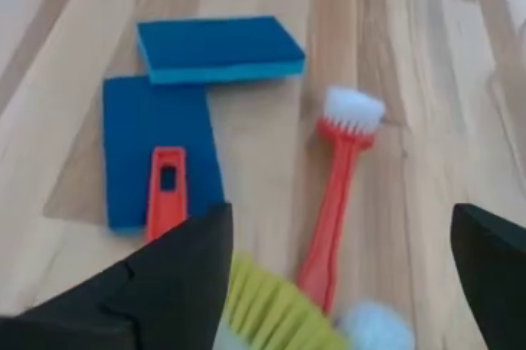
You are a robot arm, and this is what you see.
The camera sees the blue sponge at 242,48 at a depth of 32.5 centimetres.
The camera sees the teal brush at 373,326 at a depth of 22.3 centimetres.
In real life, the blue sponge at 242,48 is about 10.7 centimetres long.
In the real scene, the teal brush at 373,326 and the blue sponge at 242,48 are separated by 19.9 centimetres, point to point.
